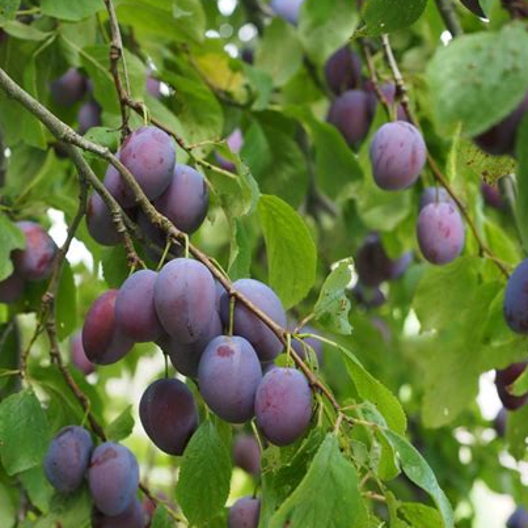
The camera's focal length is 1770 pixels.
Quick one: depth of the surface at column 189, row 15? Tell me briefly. Depth: 125.9 centimeters.
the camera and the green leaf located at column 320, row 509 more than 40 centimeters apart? Yes
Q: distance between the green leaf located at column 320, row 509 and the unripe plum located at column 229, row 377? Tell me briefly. They're about 8.5 centimeters apart.
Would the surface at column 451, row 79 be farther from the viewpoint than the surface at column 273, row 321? No
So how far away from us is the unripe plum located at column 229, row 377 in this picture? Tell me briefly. 86.5 centimeters from the camera.
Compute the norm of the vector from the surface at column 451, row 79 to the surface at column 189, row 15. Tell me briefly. It comes to 55.3 centimeters.
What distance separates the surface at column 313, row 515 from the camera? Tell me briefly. I'd say 82.1 centimeters.
